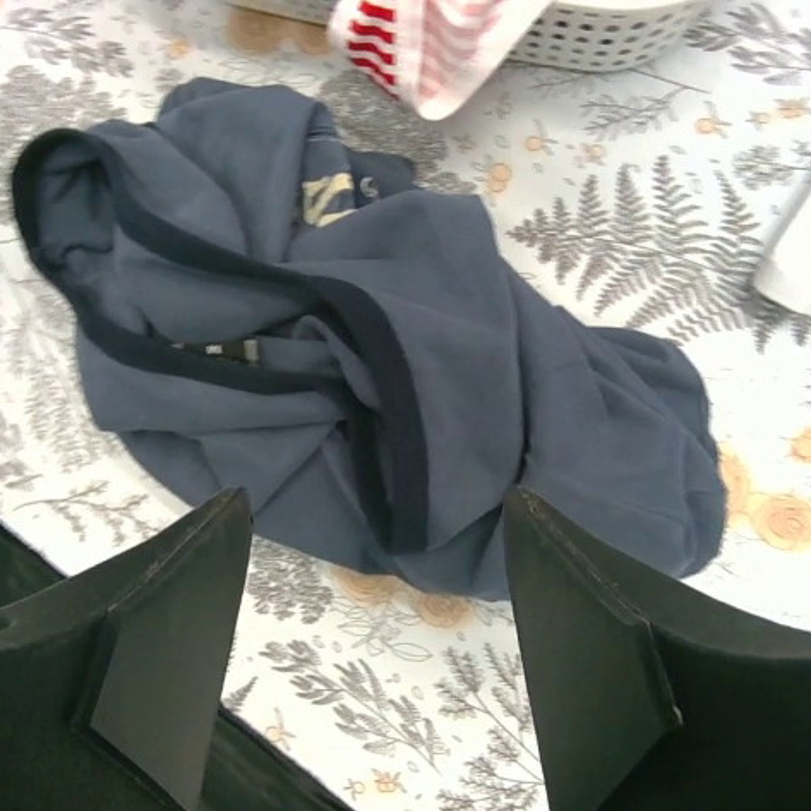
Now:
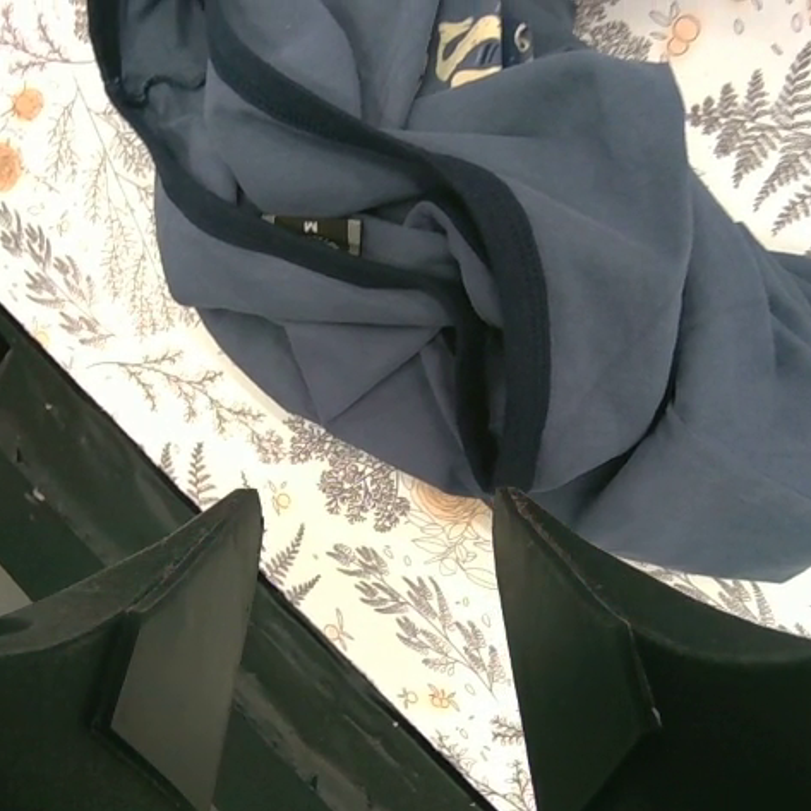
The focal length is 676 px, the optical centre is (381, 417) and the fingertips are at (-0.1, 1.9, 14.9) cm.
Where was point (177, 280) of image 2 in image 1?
[100, 410]
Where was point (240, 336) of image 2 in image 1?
[161, 455]
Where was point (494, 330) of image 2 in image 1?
[376, 412]
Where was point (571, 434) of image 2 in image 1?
[453, 489]
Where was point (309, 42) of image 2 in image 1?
[199, 204]
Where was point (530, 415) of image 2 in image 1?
[415, 477]
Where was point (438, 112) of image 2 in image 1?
[309, 247]
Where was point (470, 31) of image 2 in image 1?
[328, 186]
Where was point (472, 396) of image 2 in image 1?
[368, 476]
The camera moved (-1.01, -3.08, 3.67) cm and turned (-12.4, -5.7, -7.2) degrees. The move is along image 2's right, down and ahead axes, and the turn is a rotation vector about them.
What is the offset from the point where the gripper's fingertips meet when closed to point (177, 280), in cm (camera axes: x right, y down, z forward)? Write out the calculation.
In image 1: (100, 410)
Lens distortion: small
With the camera's turn undone = (100, 410) rotated by (12.4, 5.7, 7.2) degrees = (181, 233)
Parallax in y = 233 − 280 = -47 px
Pixels from centre = 233 − 417 = -184 px
Depth = (focal length × move down − pixels from centre × move ahead) / parallax = (676 × (-3.08) − (-184) × 3.67) / (-47) = (-2082.08 − (-675.28)) / (-47) = -1406.8 / (-47) = 29.9 cm
Right of the camera = (x − centre x) × depth / focal length = (177 − 381) × 29.9 / 676 = -9.0 cm
Down from the camera = (y − centre y) × depth / focal length = (280 − 417) × 29.9 / 676 = -6.1 cm
Offset = (right, down, depth) − fingertips = (-9.0, -6.1, 29.9) − (-0.1, 1.9, 14.9) = (-8.9, -8.0, 15.0) cm
Would closing now pinch that exact spot? no
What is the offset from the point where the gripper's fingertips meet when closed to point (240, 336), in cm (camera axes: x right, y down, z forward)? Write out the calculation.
In image 1: (161, 455)
Lens distortion: small
With the camera's turn undone = (161, 455) rotated by (12.4, 5.7, 7.2) degrees = (237, 285)
Parallax in y = 285 − 336 = -51 px
Pixels from centre = 285 − 417 = -132 px
Depth = (focal length × move down − pixels from centre × move ahead) / parallax = (676 × (-3.08) − (-132) × 3.67) / (-51) = (-2082.08 − (-484.44)) / (-51) = -1597.64 / (-51) = 31.3 cm
Right of the camera = (x − centre x) × depth / focal length = (240 − 381) × 31.3 / 676 = -6.5 cm
Down from the camera = (y − centre y) × depth / focal length = (336 − 417) × 31.3 / 676 = -3.8 cm
Offset = (right, down, depth) − fingertips = (-6.5, -3.8, 31.3) − (-0.1, 1.9, 14.9) = (-6.4, -5.7, 16.4) cm
Would closing now pinch that exact spot? no
